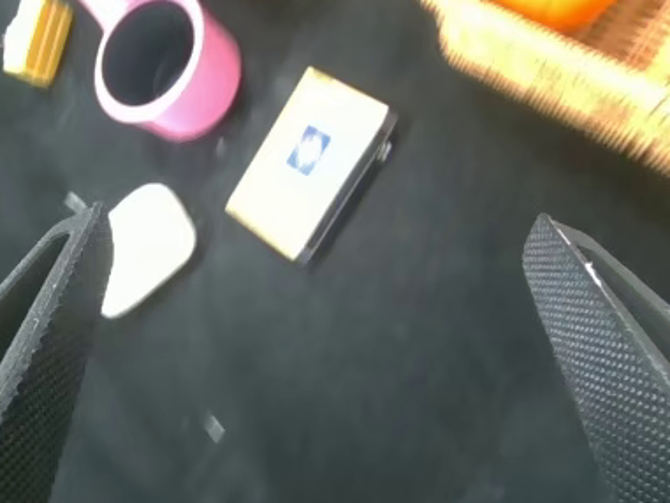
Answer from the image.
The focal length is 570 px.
Q: Could you estimate how far the point at [561, 356] is from the camera?
1) 6 cm
2) 11 cm
A: 2
Q: Which one is deeper in the image, the point at [14, 486] or the point at [407, 36]?
1) the point at [407, 36]
2) the point at [14, 486]
A: 1
Q: Does the point at [630, 243] or the point at [472, 71] sit farther from the camera?
1) the point at [472, 71]
2) the point at [630, 243]
A: 1
